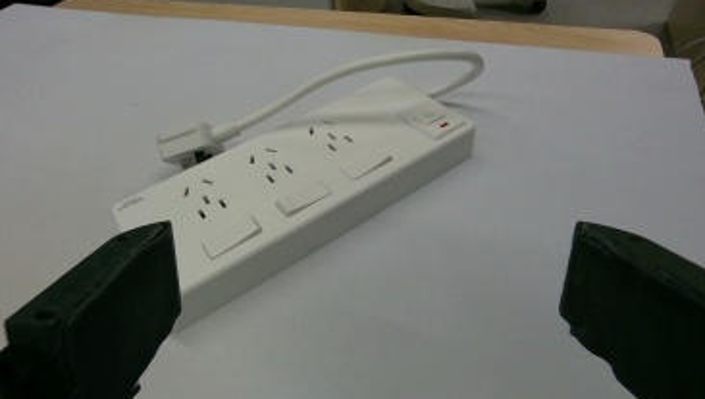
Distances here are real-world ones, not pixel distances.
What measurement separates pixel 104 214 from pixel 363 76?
23.0 cm

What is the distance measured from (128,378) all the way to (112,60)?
0.45 meters

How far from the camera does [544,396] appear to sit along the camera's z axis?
17.4cm

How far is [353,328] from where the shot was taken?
0.656 ft

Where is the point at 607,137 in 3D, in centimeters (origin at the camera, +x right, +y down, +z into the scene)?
(17.0, -4.1, 28.8)

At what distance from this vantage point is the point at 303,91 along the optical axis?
0.27 meters

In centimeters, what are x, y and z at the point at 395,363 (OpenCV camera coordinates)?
(1.9, 7.3, 18.7)

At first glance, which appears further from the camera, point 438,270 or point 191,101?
point 191,101

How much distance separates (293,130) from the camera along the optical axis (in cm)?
27.5

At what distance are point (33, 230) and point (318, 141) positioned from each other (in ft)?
0.64

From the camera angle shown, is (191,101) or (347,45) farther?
(347,45)

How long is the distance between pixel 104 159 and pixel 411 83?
0.25m

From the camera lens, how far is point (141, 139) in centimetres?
32.2

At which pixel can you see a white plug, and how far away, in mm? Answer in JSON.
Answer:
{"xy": [187, 143], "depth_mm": 261}

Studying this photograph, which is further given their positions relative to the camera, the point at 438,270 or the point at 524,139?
the point at 524,139

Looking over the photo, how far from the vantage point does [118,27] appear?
48.6 cm

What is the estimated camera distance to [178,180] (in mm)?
247

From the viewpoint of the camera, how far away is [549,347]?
188 mm

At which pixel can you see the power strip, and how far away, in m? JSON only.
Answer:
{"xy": [309, 184], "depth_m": 0.237}
